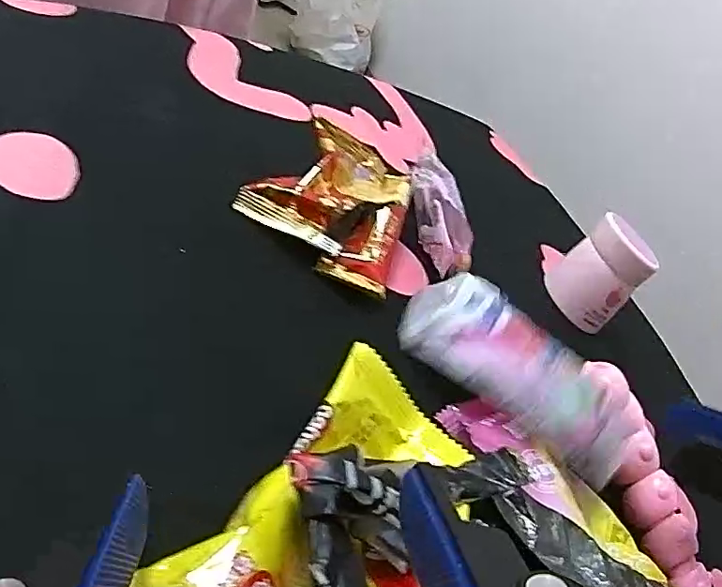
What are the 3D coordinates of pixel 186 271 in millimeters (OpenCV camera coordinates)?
(-61, -8, 197)

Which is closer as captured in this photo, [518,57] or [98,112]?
[98,112]

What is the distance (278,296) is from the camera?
21.5 centimetres

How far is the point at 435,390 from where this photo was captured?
0.756 feet

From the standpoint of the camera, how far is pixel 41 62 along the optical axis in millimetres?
240

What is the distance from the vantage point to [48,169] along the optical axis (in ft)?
0.636

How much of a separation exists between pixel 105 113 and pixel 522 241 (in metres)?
0.291

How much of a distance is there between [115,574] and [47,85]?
23.1cm

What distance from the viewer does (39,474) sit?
4.76 inches

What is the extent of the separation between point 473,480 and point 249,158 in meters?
0.185

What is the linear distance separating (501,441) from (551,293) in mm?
180

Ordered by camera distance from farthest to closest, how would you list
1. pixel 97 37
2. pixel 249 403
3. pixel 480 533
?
pixel 97 37 → pixel 249 403 → pixel 480 533

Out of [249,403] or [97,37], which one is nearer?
[249,403]

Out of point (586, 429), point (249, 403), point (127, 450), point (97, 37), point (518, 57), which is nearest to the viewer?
point (127, 450)

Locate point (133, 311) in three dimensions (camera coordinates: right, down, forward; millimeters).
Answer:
(-72, 5, 173)

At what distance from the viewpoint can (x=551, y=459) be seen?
0.213 meters

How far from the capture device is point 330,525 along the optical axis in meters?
0.123

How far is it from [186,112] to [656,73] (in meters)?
0.912

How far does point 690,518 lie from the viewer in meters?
0.240

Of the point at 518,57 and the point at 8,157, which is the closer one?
the point at 8,157

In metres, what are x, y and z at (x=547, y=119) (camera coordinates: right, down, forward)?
(0.393, -0.361, 1.119)

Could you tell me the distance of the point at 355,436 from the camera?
17.0cm

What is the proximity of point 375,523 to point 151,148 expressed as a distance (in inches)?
7.33
